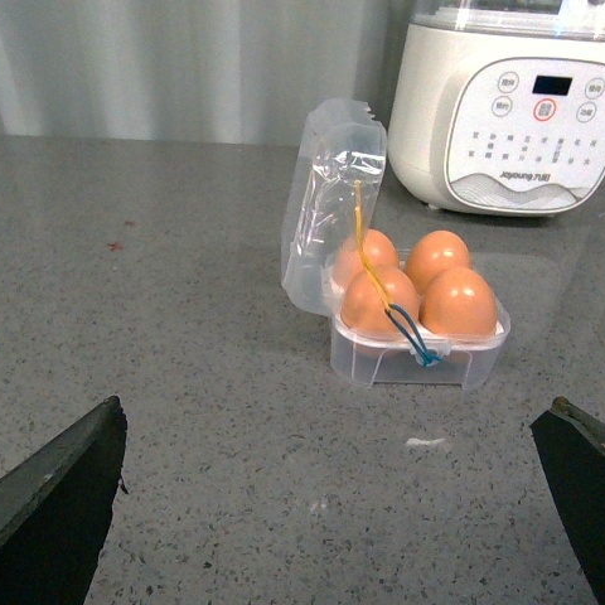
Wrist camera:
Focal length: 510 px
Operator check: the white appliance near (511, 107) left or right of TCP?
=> right
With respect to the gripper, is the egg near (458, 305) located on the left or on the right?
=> right
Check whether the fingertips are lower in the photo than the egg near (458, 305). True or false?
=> true
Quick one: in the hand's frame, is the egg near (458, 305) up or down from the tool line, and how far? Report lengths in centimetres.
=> down by 6.2 centimetres
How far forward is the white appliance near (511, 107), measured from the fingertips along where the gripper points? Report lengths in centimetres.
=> approx. 37.6 centimetres
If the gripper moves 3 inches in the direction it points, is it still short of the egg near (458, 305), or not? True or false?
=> true
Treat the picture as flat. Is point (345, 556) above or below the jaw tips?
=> below
